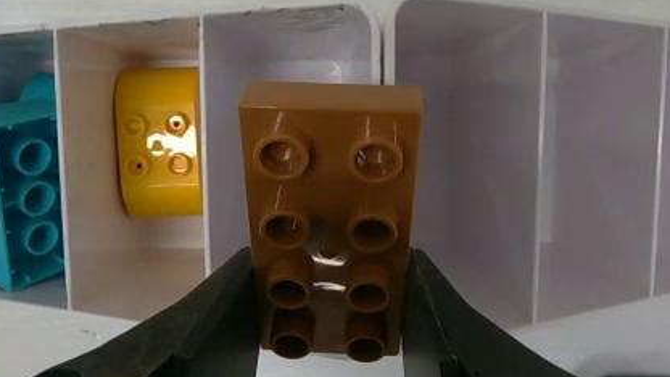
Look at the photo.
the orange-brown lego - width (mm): 32
